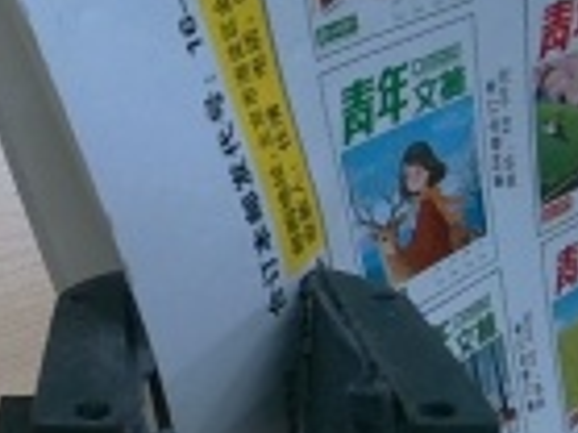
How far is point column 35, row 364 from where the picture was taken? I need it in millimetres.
213 millimetres or so.

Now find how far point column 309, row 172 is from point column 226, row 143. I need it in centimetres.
That's roughly 1.6 centimetres.

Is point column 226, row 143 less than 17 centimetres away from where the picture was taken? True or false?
True.

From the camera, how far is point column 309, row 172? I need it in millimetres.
Approximately 110 millimetres.

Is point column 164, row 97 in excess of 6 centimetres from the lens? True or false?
True.

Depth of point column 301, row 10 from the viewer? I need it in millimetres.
Somewhere near 104 millimetres.

